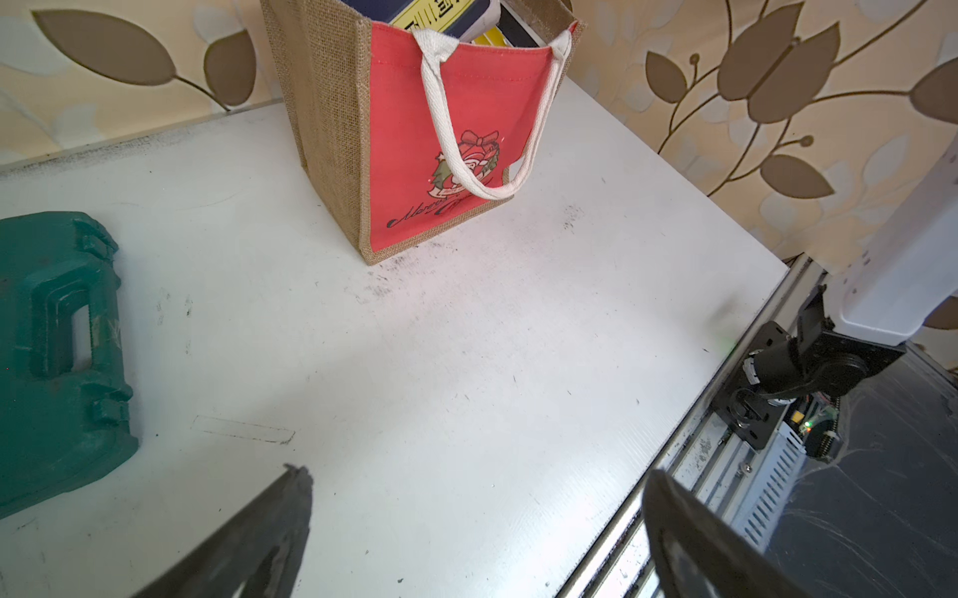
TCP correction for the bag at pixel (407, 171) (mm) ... left: 72, then up: 42
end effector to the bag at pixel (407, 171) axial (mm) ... 297
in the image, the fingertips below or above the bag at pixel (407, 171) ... below
